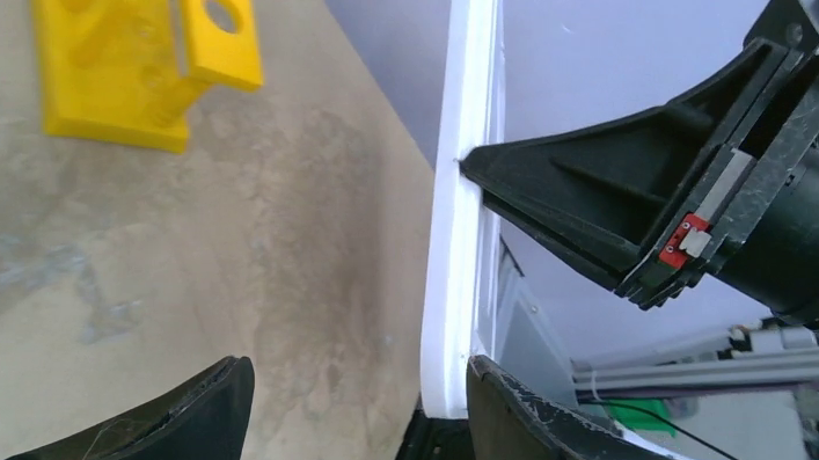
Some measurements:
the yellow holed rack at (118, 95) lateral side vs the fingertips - left
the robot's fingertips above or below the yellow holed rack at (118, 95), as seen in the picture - below
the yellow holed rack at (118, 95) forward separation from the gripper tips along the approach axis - 0.185 metres
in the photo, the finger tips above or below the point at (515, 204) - below
